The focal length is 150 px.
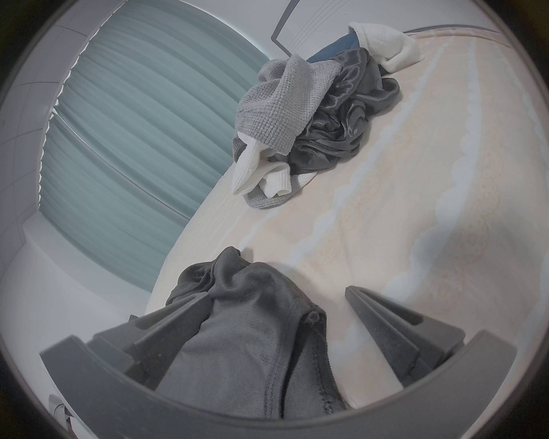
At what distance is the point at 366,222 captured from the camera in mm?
89

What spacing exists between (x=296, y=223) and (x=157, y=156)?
1.56 metres

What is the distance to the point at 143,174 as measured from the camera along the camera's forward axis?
1115 millimetres

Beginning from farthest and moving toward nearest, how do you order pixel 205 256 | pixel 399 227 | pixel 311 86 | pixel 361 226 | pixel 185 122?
pixel 185 122, pixel 205 256, pixel 311 86, pixel 361 226, pixel 399 227

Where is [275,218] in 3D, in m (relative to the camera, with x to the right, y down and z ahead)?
(0.001, -0.001, 0.174)

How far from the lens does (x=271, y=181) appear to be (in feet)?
0.54

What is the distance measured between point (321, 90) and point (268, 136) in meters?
0.08

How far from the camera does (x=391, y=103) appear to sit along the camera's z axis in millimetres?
119

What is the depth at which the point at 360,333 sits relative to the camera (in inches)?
2.25

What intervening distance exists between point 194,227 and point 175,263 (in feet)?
0.63

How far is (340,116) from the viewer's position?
4.92 inches

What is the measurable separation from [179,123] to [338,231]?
1522mm

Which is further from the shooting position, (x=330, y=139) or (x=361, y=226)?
(x=330, y=139)

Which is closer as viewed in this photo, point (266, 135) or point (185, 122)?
point (266, 135)

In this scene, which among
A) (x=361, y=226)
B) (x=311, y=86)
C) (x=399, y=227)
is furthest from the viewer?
(x=311, y=86)

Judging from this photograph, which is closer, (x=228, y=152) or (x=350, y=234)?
(x=350, y=234)

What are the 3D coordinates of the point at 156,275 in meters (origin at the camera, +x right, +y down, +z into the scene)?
(-1.677, 0.787, 1.696)

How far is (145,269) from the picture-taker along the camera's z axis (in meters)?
1.61

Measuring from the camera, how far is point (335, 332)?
0.07 metres

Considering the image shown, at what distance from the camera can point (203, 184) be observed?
1.35 meters

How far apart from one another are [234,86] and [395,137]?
1.46 m

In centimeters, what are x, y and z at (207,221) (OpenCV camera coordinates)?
(-22.2, 0.7, 47.1)

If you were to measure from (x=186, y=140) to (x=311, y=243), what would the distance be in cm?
147.3
